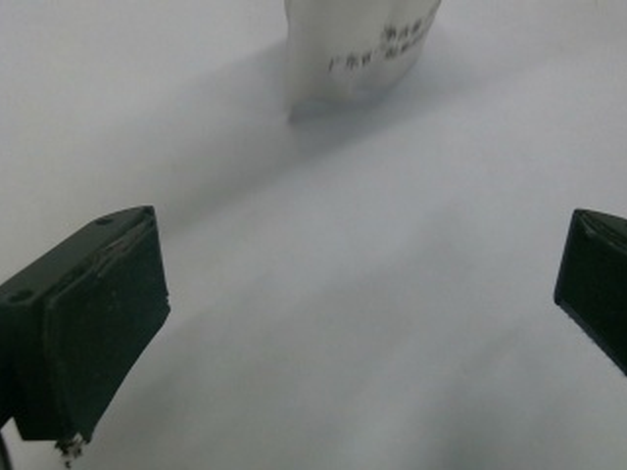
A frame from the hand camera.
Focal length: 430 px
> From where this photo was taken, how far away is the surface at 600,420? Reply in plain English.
It's about 11.6 cm away.
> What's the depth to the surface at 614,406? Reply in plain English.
The camera is 11.9 cm from the surface at 614,406.
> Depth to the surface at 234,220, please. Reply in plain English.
The camera is 13.7 cm from the surface at 234,220.
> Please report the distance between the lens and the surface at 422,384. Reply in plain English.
Close to 11.8 cm.
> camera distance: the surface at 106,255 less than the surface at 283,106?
Yes
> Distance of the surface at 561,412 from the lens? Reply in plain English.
11.7 cm or so.
